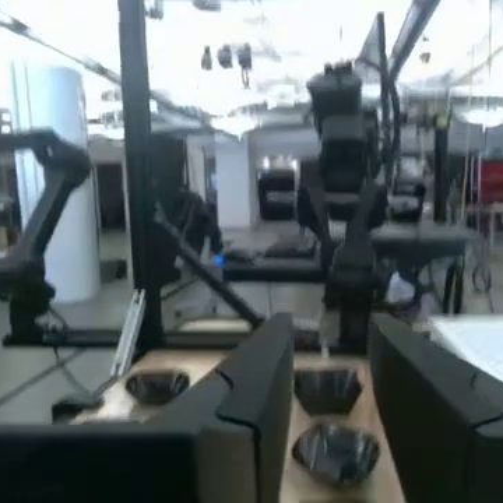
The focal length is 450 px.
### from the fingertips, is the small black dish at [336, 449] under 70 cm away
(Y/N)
Y

